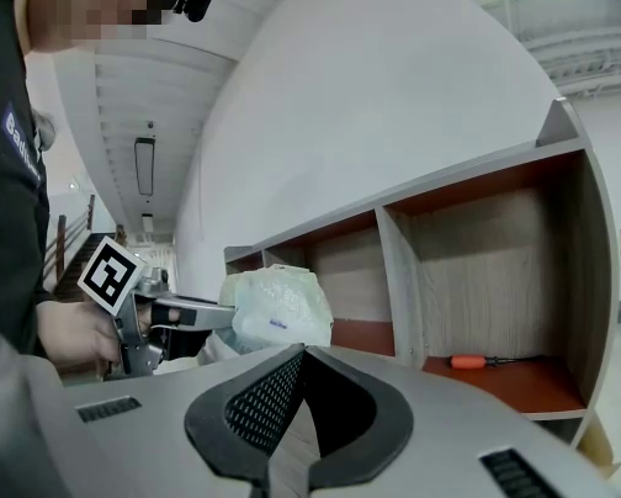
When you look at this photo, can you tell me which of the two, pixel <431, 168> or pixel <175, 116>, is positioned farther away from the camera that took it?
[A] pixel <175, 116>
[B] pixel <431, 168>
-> [A] pixel <175, 116>
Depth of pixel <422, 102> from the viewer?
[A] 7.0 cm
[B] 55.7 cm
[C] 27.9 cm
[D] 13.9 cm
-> [C] 27.9 cm
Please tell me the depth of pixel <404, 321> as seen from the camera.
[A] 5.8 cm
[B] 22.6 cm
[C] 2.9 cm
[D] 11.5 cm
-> [B] 22.6 cm
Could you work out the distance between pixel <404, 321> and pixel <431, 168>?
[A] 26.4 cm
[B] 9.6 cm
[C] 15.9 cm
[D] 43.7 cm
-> [A] 26.4 cm
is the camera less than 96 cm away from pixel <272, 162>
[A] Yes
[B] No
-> [A] Yes
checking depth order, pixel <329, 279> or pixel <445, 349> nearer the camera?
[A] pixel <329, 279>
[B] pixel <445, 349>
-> [B] pixel <445, 349>
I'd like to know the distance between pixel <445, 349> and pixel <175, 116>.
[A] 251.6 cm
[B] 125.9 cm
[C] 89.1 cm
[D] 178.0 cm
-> [A] 251.6 cm
